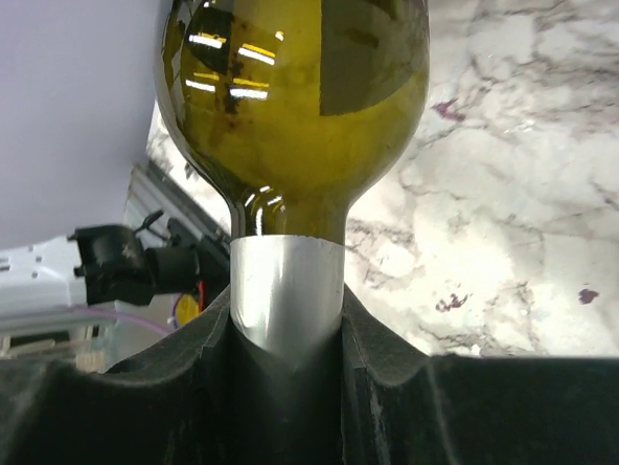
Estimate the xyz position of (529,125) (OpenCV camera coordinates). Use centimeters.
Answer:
(13.4, -6.5, 24.7)

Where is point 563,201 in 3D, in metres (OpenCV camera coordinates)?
(0.146, -0.018, 0.233)

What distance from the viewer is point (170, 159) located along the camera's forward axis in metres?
0.620

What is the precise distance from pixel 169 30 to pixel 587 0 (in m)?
0.243

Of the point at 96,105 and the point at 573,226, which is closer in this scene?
the point at 573,226

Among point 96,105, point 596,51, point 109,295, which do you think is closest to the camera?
point 596,51

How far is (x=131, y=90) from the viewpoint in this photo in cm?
66.6

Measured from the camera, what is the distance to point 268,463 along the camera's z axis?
0.090m

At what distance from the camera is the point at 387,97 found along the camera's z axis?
0.093m

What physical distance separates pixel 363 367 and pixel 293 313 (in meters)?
0.022

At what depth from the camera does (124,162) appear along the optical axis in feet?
2.347

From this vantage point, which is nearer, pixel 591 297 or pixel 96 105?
pixel 591 297

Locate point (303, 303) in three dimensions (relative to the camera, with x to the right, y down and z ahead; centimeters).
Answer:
(-0.1, 1.6, 9.2)

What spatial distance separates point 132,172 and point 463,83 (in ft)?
2.035

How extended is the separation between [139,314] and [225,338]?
676mm

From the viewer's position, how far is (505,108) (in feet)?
0.846

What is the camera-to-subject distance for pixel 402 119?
0.322 feet

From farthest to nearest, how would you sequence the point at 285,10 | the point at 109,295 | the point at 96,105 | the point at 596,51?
1. the point at 96,105
2. the point at 109,295
3. the point at 596,51
4. the point at 285,10

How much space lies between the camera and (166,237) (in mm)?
605

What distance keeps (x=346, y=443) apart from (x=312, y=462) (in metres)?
0.013

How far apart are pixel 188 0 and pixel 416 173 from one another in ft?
0.793

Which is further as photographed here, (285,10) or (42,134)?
(42,134)

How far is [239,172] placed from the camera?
94 mm
